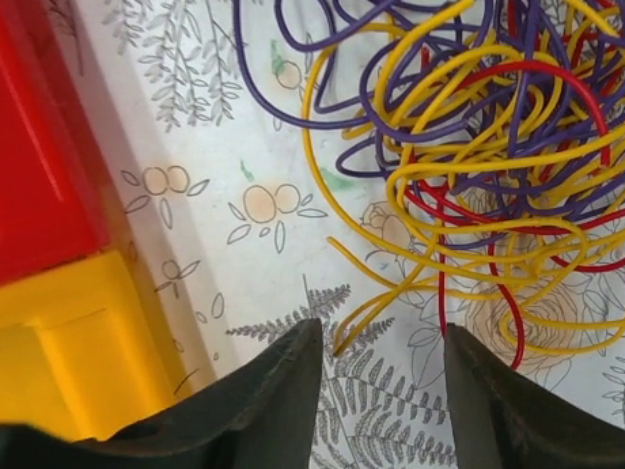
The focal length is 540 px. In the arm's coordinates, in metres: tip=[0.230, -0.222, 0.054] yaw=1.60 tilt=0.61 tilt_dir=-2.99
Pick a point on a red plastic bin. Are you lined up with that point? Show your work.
Red plastic bin: pixel (34, 218)
Going straight down, the gripper lands at: (392, 296)
Error right in the image ≈ -0.096 m
Error up in the image ≈ 0.032 m
Image right, in the arm's axes = (cos(yaw), sin(yaw)) = (cos(1.60), sin(1.60)) = (-0.029, 1.000)
Image up, in the arm's axes = (-sin(yaw), cos(yaw)) = (-1.000, -0.029)
Move = error right × image right + error up × image up = -0.096 × (-0.029, 1.000) + 0.032 × (-1.000, -0.029) = (-0.029, -0.097) m
Target = tip + move = (0.230, -0.222) + (-0.029, -0.097) = (0.201, -0.319) m
Length of the move = √((-0.029)² + (-0.097)²) = 0.101 m
Lined up (within 0.02 m)? 0.101 ≥ 0.02, so no
